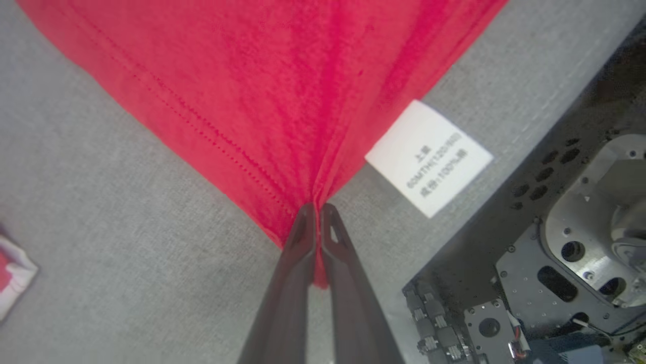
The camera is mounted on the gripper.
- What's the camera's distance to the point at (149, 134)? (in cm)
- It's roughly 10.8 cm from the lens.
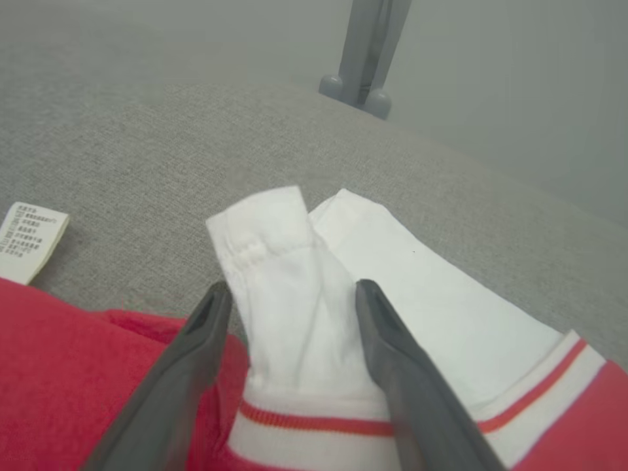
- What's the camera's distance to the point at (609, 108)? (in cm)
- It's roughly 36.6 cm from the lens.
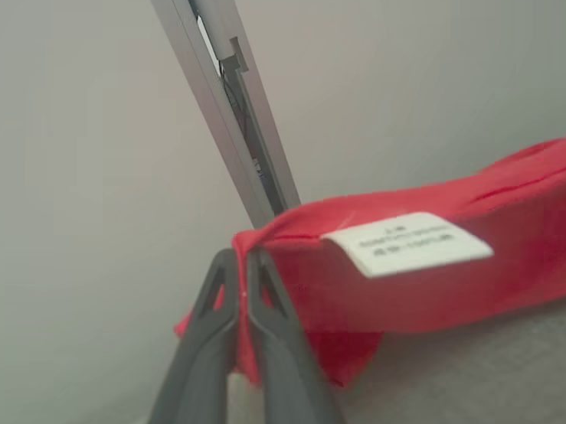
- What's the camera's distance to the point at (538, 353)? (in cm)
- It's roughly 19.9 cm from the lens.
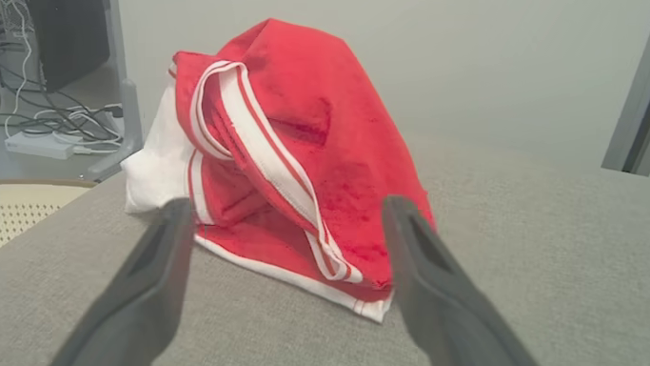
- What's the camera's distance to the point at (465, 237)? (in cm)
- It's roughly 33.4 cm from the lens.
